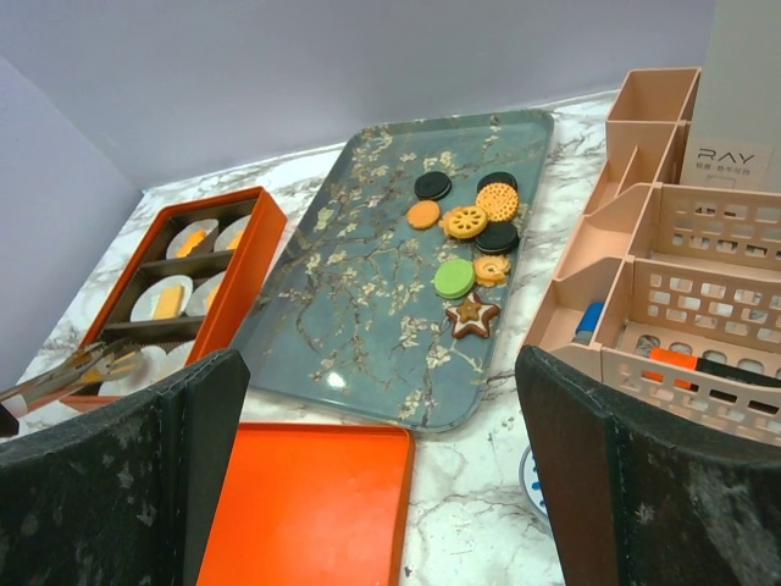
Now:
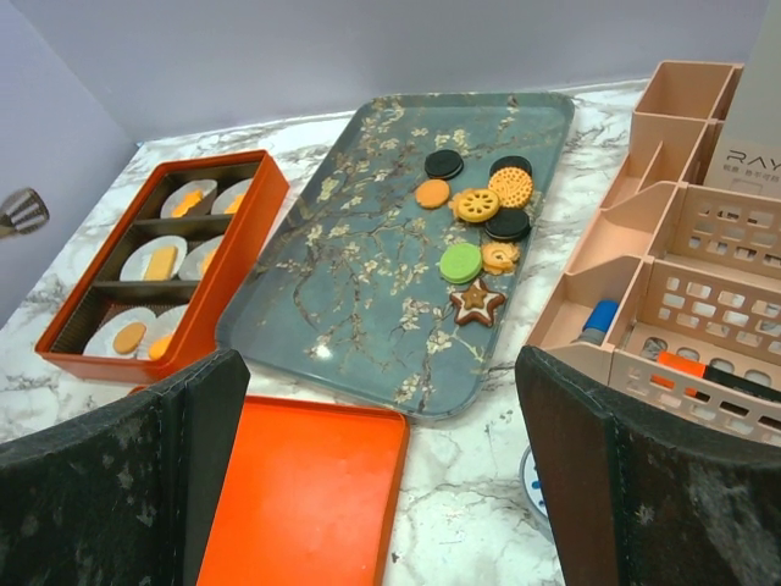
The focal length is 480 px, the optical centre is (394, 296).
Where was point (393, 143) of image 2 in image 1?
[383, 170]
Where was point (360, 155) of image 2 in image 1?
[353, 184]
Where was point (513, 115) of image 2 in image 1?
[496, 133]
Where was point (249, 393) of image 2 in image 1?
[258, 419]
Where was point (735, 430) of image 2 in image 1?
[730, 419]
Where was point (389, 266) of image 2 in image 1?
[386, 288]
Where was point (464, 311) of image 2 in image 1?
[460, 325]
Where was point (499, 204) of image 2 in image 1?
[487, 219]
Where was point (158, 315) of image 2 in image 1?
[167, 352]
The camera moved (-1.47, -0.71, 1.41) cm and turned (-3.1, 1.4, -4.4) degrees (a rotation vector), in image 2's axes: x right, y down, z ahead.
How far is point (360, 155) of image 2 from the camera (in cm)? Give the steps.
In image 1: (353, 184)
Lens distortion: small
With the camera's turn undone = (353, 184) rotated by (3.1, -1.4, 4.4) degrees = (350, 153)
Shift in x = 350 − 360 = -10 px
Pixels from centre = 350 − 394 = -44 px
Depth = (focal length × move right − pixels from centre × move ahead) / shift = (480 × (-1.47) − (-44) × 1.41) / (-10) = (-705.6 − (-62.04)) / (-10) = -643.56 / (-10) = 64.4 cm
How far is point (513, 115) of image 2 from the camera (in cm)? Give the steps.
In image 1: (496, 133)
Lens distortion: small
With the camera's turn undone = (496, 133) rotated by (3.1, -1.4, 4.4) degrees = (499, 112)
Shift in x = 499 − 513 = -14 px
Pixels from centre = 499 − 394 = 105 px
Depth = (focal length × move right − pixels from centre × move ahead) / shift = (480 × (-1.47) − 105 × 1.41) / (-14) = (-705.6 − 148.05) / (-14) = -853.65 / (-14) = 61.0 cm
